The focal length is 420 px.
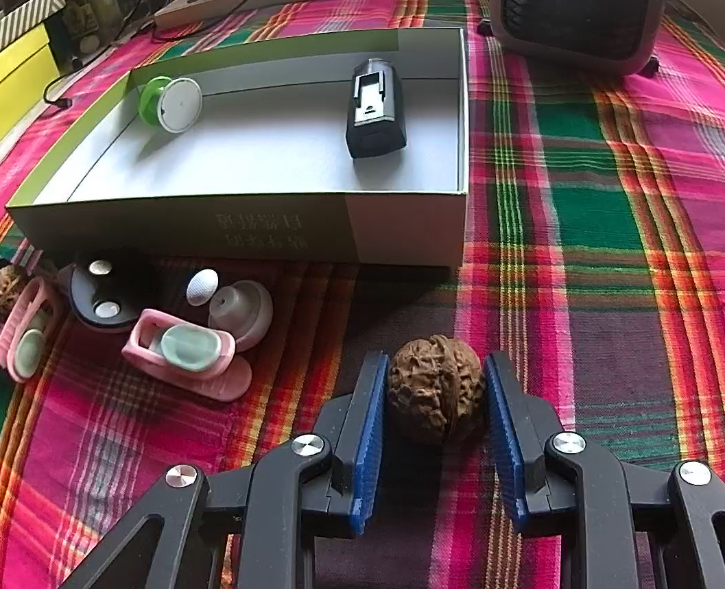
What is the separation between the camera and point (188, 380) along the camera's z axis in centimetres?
13.5

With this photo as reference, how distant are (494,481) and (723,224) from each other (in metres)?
0.158

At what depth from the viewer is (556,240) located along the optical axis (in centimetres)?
15.2

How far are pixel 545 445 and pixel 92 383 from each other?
164mm

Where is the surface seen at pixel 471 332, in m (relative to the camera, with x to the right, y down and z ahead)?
(0.036, 0.013, 0.137)

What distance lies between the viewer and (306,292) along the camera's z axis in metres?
0.156

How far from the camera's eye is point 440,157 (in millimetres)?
185

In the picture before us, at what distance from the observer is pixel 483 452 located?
0.114 m

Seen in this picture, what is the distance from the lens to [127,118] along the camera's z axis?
257mm

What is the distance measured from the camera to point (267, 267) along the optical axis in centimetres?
16.4

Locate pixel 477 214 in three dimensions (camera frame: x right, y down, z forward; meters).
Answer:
(0.047, -0.032, 0.165)

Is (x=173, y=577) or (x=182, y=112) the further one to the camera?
(x=182, y=112)

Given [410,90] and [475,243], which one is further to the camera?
[410,90]

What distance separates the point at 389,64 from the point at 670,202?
0.163m

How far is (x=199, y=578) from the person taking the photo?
0.058m

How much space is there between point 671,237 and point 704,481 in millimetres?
127

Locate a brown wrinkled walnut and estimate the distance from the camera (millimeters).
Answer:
(435,397), 104 millimeters

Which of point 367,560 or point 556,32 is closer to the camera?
point 367,560

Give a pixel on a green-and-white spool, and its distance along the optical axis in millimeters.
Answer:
(171, 103), 218 millimeters
